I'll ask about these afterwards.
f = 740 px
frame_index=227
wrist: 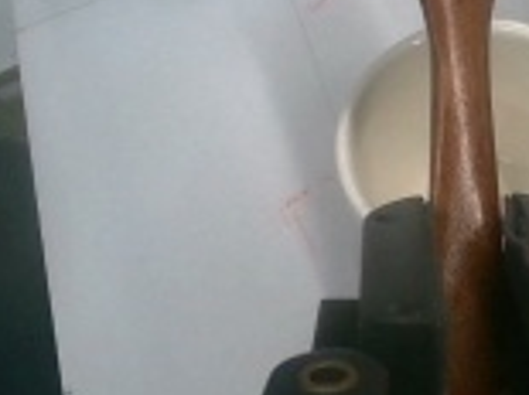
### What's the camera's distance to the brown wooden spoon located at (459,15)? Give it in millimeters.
105

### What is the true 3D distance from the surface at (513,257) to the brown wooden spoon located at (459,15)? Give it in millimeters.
39

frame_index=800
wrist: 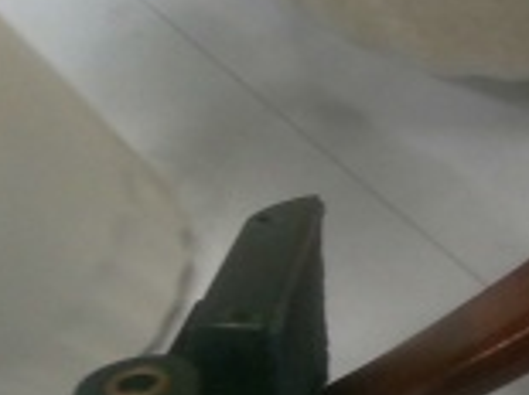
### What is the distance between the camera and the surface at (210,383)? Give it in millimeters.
76

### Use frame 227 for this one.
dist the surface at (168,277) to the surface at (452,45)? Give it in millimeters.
162

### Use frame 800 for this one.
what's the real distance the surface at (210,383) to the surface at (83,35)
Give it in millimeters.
175

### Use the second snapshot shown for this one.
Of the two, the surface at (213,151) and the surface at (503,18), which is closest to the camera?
surface at (503,18)

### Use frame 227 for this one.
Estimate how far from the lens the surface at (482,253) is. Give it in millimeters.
91

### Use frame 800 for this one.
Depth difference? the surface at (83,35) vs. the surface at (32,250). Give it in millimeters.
104

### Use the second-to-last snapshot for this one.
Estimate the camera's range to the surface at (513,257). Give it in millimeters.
85

